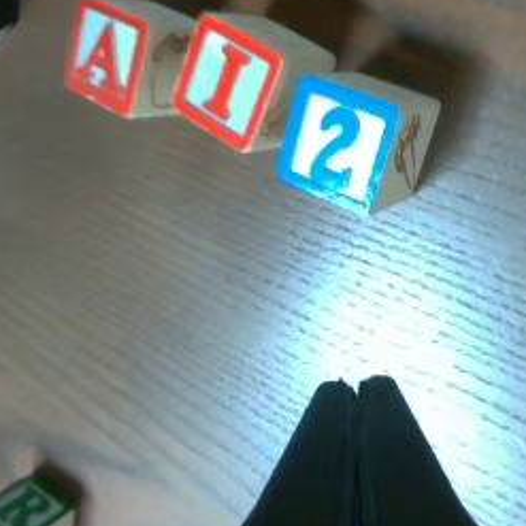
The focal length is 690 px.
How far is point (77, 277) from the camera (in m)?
0.273
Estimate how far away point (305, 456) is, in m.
0.070
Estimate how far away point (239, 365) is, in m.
0.241
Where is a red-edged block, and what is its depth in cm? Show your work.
Pixel: (252, 56)
Edge pixels: (190, 49), (289, 104)
Size in the image = √((289 − 190)² + (104 − 49)²) = 113 px
Physical size ≈ 3.2 cm
Distance = focal length × physical size ÷ size in the image = 690 × 3.2 ÷ 113 = 19.5 cm
